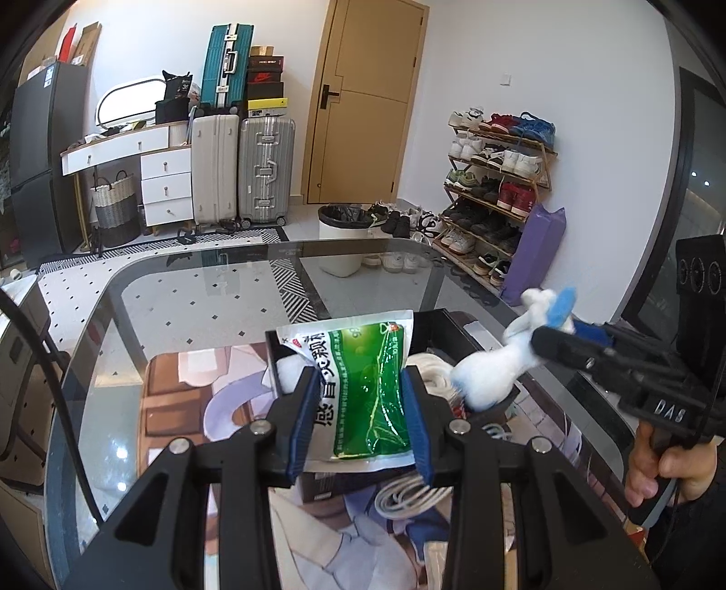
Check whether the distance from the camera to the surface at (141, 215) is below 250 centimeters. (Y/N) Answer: Y
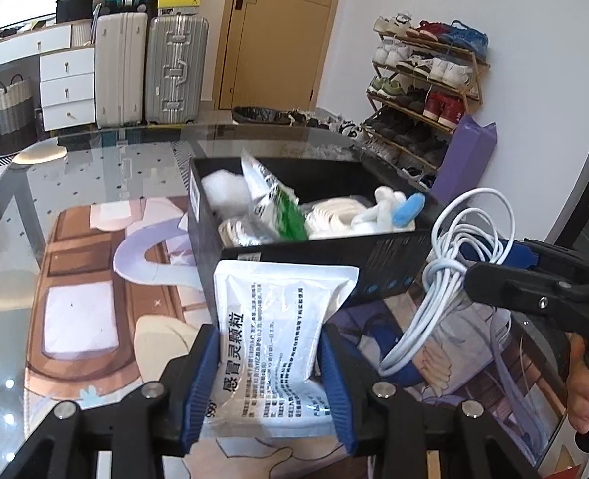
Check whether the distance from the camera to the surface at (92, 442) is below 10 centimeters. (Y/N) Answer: Y
